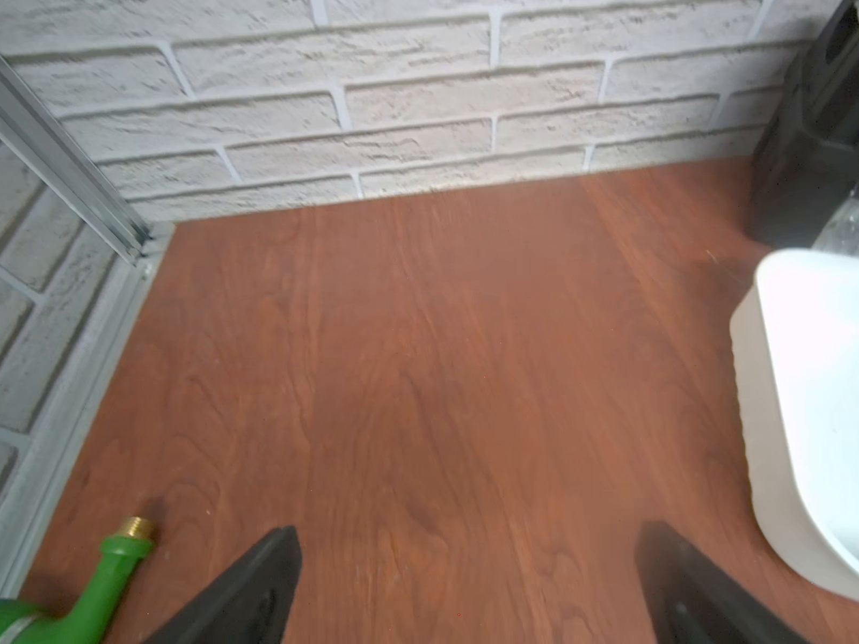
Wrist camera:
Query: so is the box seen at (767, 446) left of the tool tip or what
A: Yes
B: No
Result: B
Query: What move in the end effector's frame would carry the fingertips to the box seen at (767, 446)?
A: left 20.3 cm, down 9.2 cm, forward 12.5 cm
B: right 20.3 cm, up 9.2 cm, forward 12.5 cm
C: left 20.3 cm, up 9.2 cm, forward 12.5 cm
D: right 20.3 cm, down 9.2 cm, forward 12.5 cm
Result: D
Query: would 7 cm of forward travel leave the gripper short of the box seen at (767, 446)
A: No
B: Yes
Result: B
